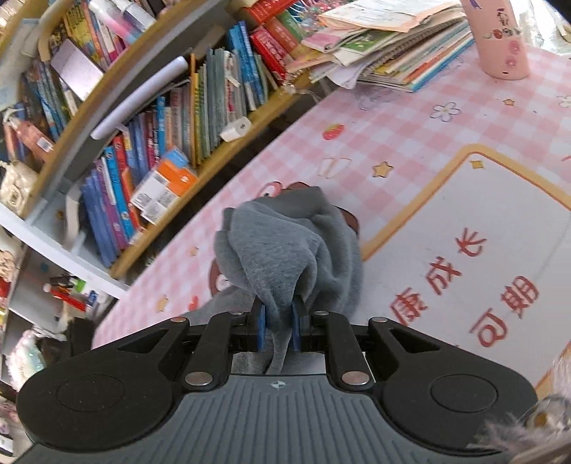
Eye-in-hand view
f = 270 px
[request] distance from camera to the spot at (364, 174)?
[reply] 29.3 cm
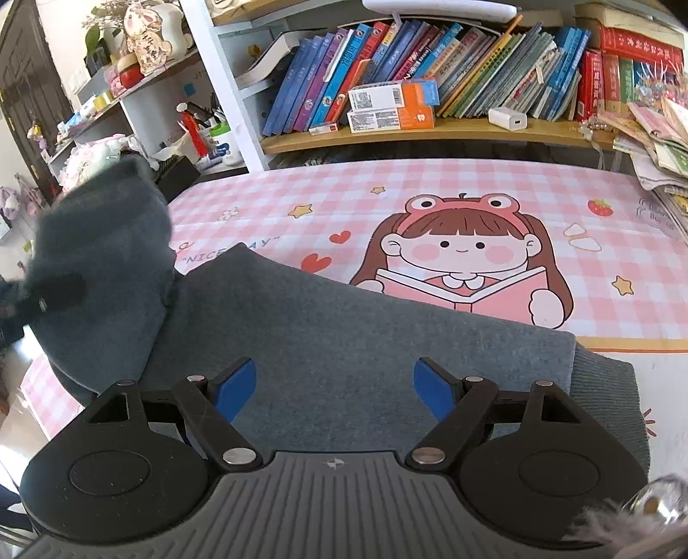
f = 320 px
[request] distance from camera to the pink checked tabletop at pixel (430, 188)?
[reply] 39.2 cm
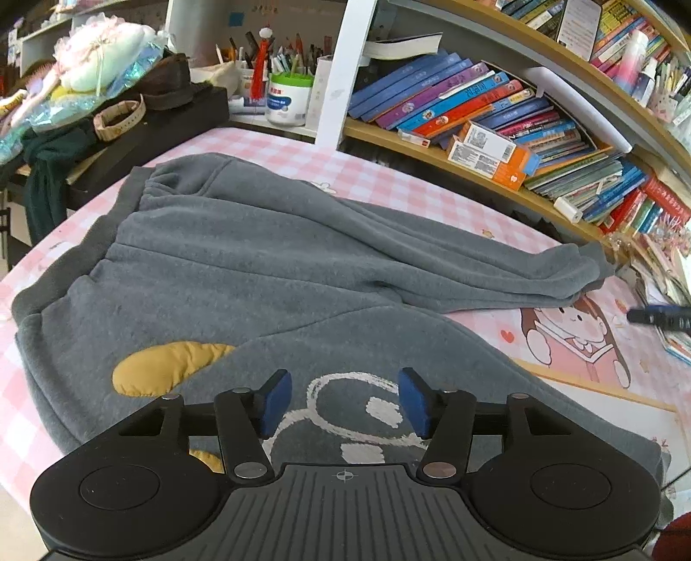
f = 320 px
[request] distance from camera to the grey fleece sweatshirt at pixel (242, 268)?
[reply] 23.1 cm
